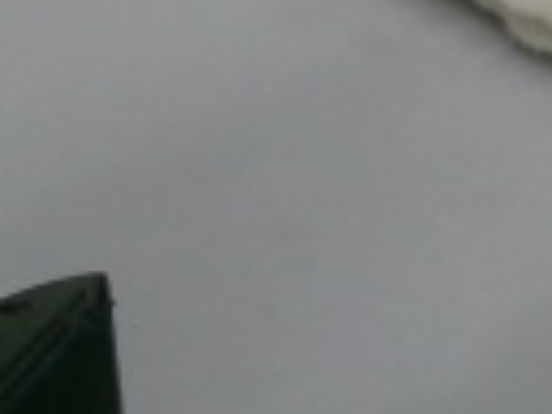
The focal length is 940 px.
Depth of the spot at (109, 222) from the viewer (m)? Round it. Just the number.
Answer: 0.18
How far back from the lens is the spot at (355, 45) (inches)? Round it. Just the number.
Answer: 8
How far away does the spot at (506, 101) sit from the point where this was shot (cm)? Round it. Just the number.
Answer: 19
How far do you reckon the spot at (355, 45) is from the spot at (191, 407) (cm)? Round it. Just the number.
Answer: 9
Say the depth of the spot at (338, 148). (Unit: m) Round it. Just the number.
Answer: 0.18
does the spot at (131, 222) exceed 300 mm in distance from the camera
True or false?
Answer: False.
